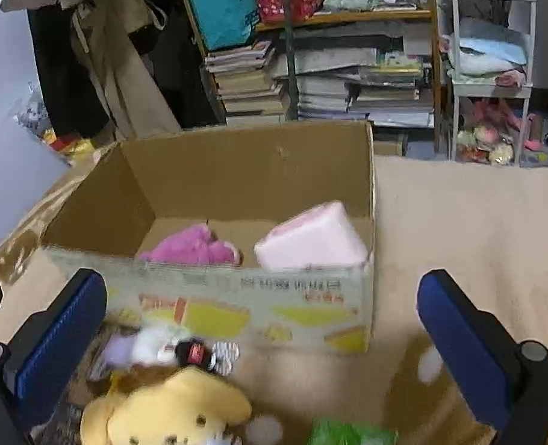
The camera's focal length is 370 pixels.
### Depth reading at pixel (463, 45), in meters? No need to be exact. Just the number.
0.69

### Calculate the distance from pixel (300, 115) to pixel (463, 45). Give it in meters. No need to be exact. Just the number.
0.53

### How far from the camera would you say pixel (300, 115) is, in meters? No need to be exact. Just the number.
1.08

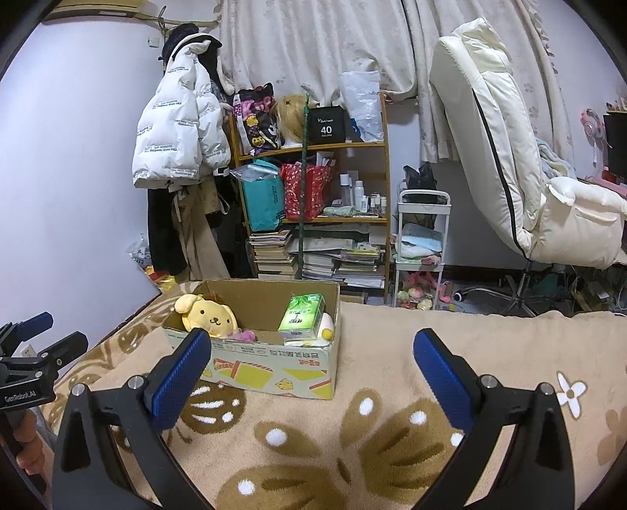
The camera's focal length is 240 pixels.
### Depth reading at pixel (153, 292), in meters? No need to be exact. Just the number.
1.23

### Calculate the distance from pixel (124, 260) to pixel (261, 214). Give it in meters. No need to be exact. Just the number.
0.81

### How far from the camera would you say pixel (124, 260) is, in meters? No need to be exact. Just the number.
1.02

